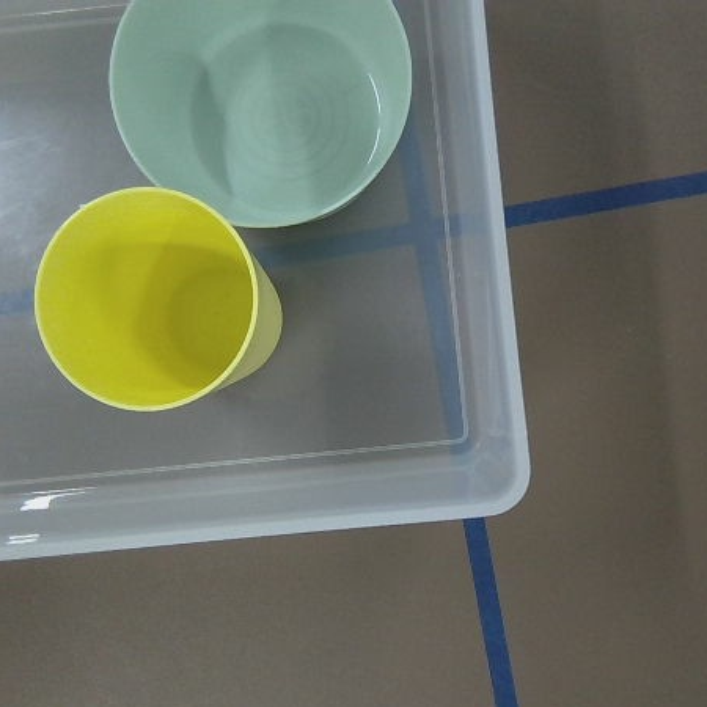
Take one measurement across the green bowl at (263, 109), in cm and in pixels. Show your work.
Real span ≈ 12.0 cm
Edges: (115, 113), (406, 113)
Span in pixels = 406 - 115 = 291 px
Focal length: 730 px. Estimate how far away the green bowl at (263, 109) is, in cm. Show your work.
Distance = focal length × real span / span in pixels = 730 × 12.0 / 291 = 30.1 cm
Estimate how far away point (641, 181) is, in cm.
33.3
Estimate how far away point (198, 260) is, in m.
0.321
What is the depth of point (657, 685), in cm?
33.2
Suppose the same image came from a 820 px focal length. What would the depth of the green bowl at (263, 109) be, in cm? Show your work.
Distance = focal length × real span / span in pixels = 820 × 12.0 / 291 = 33.8 cm
